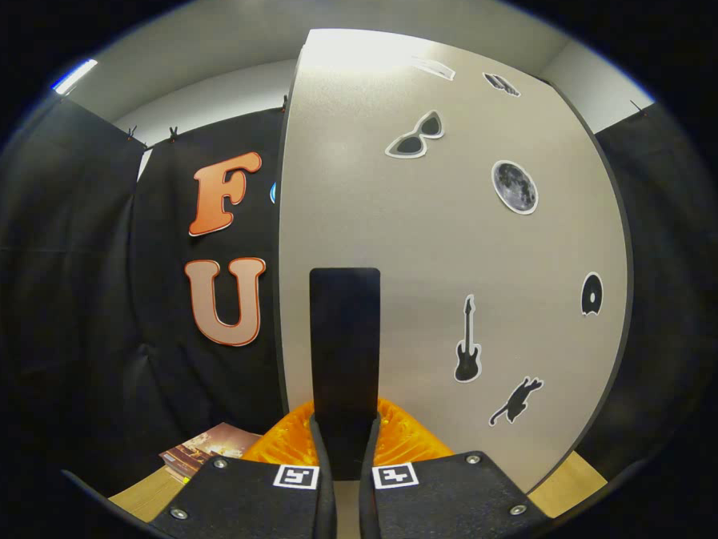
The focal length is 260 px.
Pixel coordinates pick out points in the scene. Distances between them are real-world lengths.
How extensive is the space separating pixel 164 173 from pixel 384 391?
1.147 m

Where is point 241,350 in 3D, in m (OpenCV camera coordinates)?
(-0.355, 0.276, 0.700)

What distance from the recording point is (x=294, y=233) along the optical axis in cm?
15.1

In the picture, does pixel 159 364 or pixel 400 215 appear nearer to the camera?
pixel 400 215

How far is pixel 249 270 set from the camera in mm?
701

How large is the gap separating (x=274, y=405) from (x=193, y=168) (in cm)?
98.8

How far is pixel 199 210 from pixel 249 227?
9.04 inches

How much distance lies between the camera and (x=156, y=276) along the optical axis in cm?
73.8

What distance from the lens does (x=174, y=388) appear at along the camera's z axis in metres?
0.700

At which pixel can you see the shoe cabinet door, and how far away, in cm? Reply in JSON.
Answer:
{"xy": [453, 253], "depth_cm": 15.2}

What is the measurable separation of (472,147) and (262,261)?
2.127ft

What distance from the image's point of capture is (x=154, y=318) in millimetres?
724

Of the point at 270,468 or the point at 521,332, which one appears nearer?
the point at 270,468

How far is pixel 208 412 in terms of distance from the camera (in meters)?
0.701

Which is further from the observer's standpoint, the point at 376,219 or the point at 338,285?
the point at 376,219

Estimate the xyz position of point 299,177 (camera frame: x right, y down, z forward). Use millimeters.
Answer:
(-36, -67, 153)

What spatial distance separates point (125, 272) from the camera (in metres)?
0.696

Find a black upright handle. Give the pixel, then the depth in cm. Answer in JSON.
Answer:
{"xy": [345, 333], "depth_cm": 11.7}

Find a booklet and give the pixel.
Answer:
(205, 455)

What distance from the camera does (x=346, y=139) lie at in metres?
0.155
